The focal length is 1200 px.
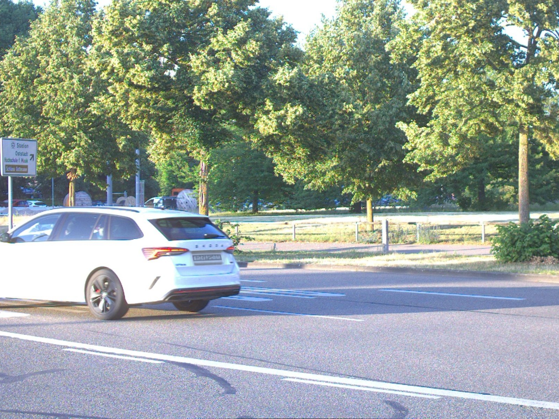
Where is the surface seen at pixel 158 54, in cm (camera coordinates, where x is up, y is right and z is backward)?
(408, -321, -3173)

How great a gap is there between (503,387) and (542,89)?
53.5 ft

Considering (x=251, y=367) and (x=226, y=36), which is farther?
(x=226, y=36)

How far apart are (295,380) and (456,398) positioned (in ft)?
4.98

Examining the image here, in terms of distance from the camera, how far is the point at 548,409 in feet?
29.3

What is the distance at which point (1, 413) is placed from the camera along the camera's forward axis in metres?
8.64

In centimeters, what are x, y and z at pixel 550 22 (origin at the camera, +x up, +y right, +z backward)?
(390, 567, -2503)

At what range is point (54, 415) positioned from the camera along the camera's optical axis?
8451mm

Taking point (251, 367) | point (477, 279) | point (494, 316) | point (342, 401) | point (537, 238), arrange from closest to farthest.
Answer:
point (342, 401), point (251, 367), point (494, 316), point (477, 279), point (537, 238)

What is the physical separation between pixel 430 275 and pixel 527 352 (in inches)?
531

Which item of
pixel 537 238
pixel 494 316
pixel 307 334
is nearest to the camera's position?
pixel 307 334

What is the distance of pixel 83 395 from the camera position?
366 inches

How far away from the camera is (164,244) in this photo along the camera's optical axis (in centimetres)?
1489

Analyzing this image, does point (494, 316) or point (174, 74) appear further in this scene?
point (174, 74)

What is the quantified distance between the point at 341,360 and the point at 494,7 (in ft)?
50.5

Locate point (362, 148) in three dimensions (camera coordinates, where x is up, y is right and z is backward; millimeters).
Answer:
(1996, 2710, -39132)

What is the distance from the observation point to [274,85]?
32.5 metres

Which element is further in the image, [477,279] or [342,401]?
[477,279]

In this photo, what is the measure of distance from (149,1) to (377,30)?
9.03 m

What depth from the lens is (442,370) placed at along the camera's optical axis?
1094 cm

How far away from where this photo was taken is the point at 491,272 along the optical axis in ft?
81.7

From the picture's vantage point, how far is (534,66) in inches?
1062

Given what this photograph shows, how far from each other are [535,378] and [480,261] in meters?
19.2
